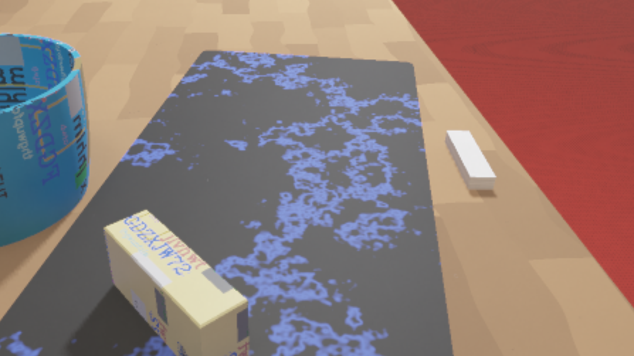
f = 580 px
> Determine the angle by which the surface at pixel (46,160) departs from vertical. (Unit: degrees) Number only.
5
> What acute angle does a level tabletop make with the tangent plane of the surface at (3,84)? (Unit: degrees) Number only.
85
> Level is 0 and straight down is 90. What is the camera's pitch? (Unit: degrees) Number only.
32
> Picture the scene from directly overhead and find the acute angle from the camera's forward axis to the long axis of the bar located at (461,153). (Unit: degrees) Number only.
4
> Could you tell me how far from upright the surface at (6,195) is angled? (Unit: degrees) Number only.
7
